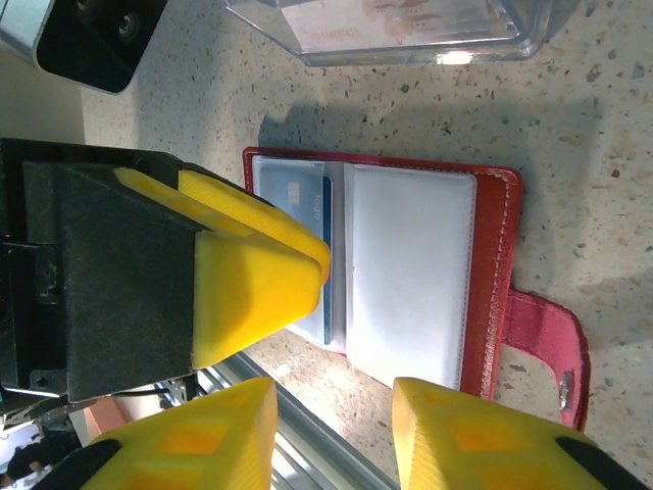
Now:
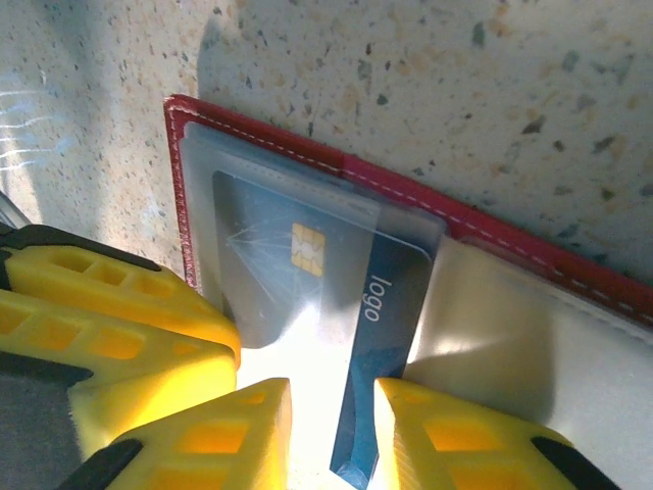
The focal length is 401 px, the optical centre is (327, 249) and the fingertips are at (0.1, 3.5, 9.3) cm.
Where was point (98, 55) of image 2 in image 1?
[206, 127]
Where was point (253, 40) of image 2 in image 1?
[296, 122]
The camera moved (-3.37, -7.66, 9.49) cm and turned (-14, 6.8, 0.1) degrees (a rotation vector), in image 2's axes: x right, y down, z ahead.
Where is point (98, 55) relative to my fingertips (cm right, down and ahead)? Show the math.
Same point in image 1: (206, 127)
Lens distortion: small
Corrected for the turn = (206, 127) rotated by (14, -6.8, -0.1) degrees = (133, 0)
Shift in y = 0 − 55 = -55 px
Pixels from centre = 0 − 249 = -249 px
Depth = (focal length × move down − pixels from centre × move ahead) / shift = (401 × (-7.66) − (-249) × 9.49) / (-55) = (-3071.66 − (-2363.01)) / (-55) = -708.65 / (-55) = 12.9 cm
Right of the camera = (x − centre x) × depth / focal length = (98 − 327) × 12.9 / 401 = -7.4 cm
Down from the camera = (y − centre y) × depth / focal length = (55 − 249) × 12.9 / 401 = -6.2 cm
Offset = (right, down, depth) − fingertips = (-7.4, -6.2, 12.9) − (0.1, 3.5, 9.3) = (-7.5, -9.7, 3.6) cm
Between the fingers? no
